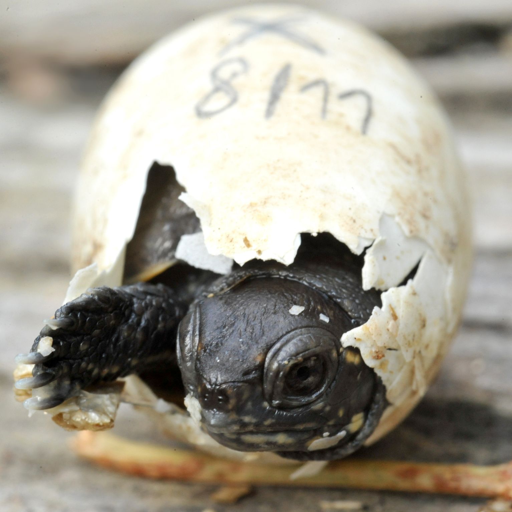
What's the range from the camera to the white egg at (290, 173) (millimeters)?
54 millimeters
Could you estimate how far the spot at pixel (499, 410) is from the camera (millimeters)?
69 millimeters
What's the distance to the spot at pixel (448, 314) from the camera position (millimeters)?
57 millimeters
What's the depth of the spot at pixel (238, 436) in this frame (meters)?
0.052 meters
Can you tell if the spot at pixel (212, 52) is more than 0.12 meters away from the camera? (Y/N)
N
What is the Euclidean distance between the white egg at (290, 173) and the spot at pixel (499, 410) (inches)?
1.1 inches
